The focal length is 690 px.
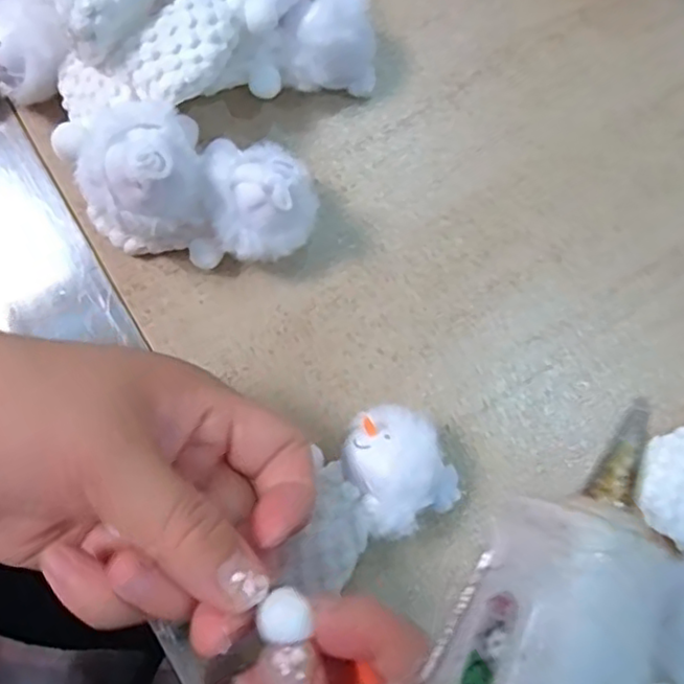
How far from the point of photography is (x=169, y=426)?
0.623ft

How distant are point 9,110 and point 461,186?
0.616 feet

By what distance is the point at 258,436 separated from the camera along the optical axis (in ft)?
0.681

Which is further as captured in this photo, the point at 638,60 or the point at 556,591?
the point at 638,60

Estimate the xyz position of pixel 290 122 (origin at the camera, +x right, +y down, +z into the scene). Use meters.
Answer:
(-0.022, -0.091, 0.280)

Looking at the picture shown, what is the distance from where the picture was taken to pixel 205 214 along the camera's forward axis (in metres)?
0.248

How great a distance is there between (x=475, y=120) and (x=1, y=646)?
29.5 cm

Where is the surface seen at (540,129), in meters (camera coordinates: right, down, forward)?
(0.081, -0.089, 0.291)

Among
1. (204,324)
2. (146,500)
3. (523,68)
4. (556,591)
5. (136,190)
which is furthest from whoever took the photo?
(523,68)

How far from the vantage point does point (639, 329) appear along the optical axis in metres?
0.285

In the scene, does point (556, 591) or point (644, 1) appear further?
point (644, 1)

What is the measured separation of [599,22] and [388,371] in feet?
0.578

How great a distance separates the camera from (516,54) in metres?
0.293

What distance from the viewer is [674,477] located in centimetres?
25.7

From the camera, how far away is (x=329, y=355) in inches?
10.61

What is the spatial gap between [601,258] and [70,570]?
0.225 m

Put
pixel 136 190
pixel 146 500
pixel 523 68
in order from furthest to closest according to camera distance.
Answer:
1. pixel 523 68
2. pixel 136 190
3. pixel 146 500

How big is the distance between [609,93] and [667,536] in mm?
175

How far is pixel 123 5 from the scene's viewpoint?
214 millimetres

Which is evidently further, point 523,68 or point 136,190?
point 523,68

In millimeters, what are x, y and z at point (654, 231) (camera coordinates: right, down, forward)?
(124, -45, 289)

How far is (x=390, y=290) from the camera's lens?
0.276 m

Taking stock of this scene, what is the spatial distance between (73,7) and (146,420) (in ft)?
0.440
